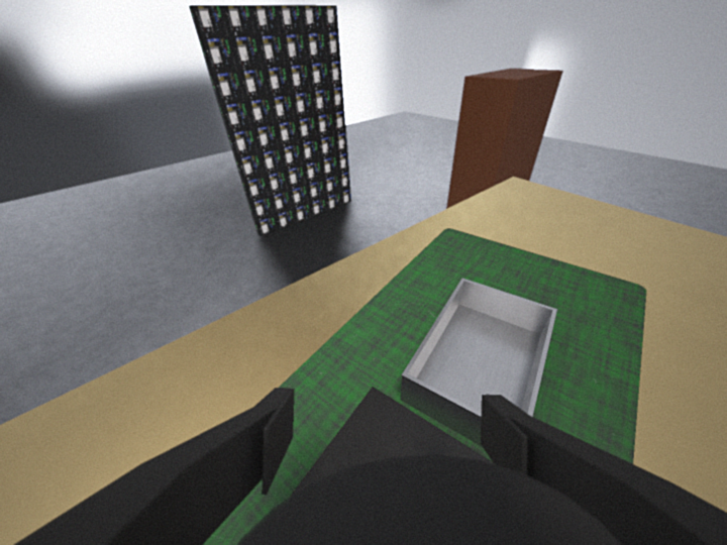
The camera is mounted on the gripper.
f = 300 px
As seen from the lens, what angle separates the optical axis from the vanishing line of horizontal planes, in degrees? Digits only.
38
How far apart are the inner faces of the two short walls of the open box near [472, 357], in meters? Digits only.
0.15
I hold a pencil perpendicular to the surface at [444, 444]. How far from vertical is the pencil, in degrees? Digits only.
0
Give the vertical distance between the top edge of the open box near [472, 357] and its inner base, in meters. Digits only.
0.04
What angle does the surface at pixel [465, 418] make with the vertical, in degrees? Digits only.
0
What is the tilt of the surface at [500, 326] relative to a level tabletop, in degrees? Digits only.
1
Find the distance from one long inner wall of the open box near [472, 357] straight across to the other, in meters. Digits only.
0.09
